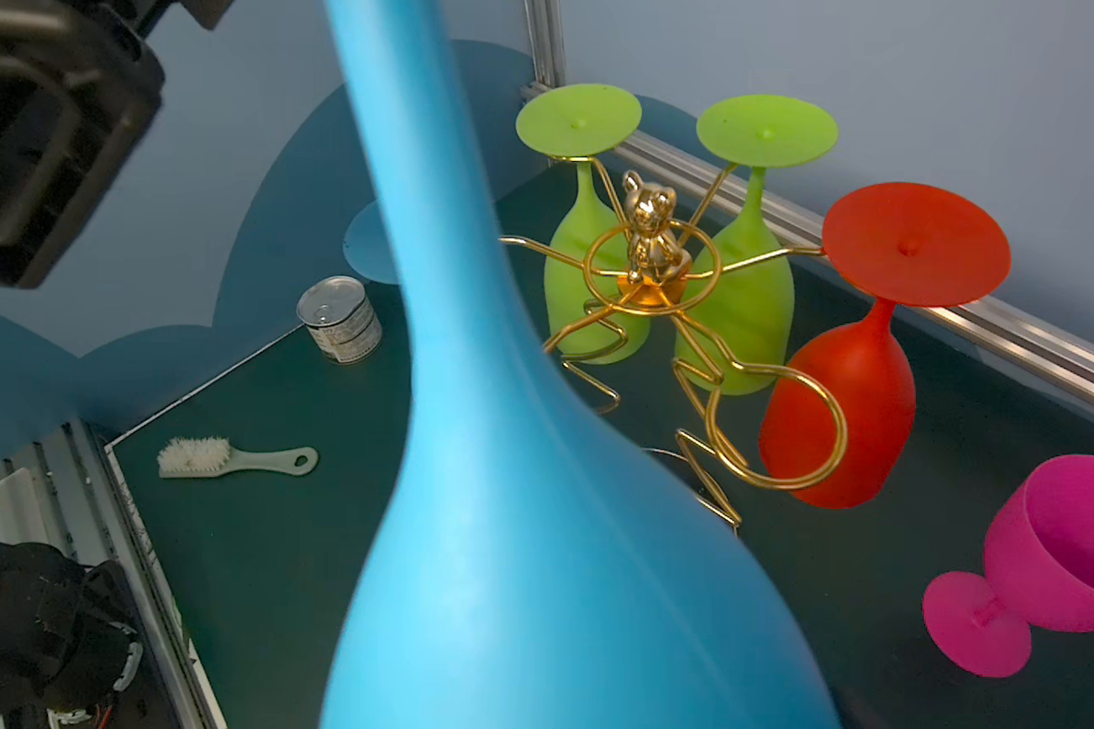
farther from camera (the small gold bear vs the tin can): The tin can.
the small gold bear at pixel (649,228) / the tin can at pixel (340,318) distance: 48 centimeters.
the tin can physical width: 7 centimeters.
